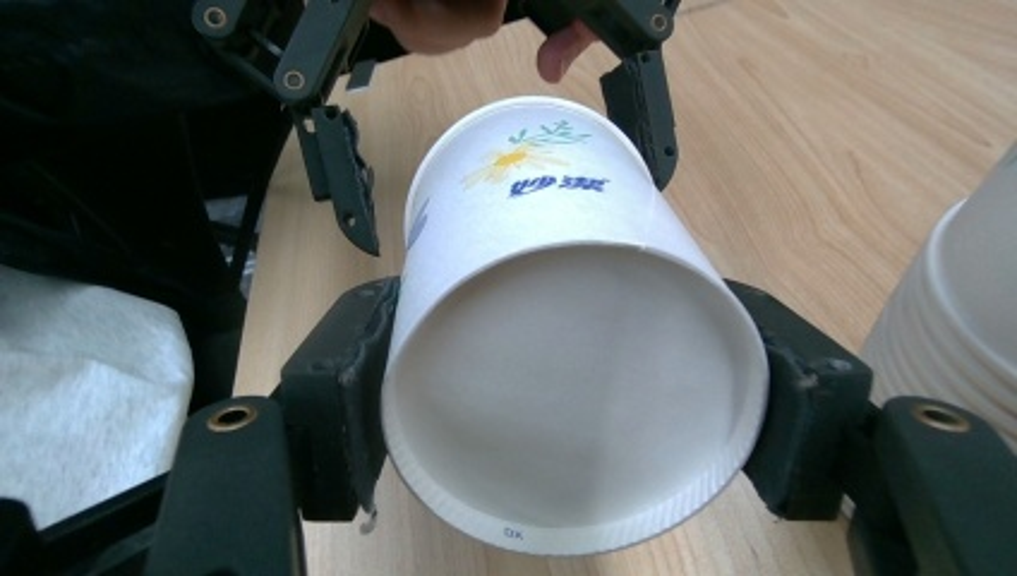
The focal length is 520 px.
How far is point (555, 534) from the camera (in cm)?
8.0
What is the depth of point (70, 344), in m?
0.28
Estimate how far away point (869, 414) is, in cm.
7.0
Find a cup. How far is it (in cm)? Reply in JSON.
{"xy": [574, 390], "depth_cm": 7.3}
